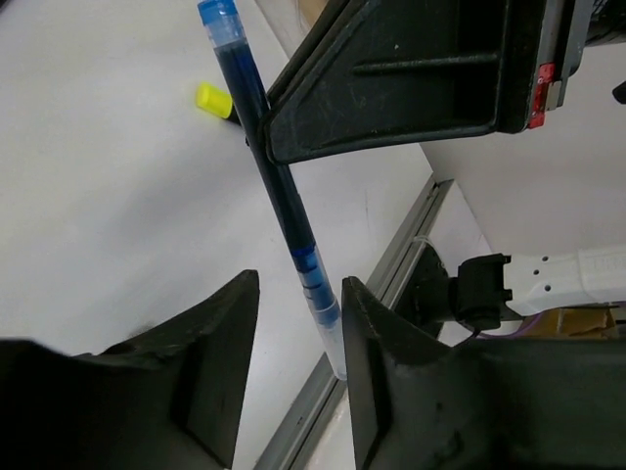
[request] What is the distance between the camera and the point at (245, 184)?
[reply] about 40.1 cm
[request] I need to know: is the point at (388, 366) over 3 cm from the camera?
[reply] yes
[request] How far away from the viewer does the point at (514, 332) sit?
[reply] about 81.5 cm
[request] Looking at this photo, what's the depth of the point at (399, 39)?
[reply] about 11.7 cm
[request] What's the z-distance of the point at (244, 265) from the camera?
[reply] about 38.0 cm
[request] Which of these two is further from the camera: the point at (327, 295), the point at (424, 272)?
[reply] the point at (424, 272)
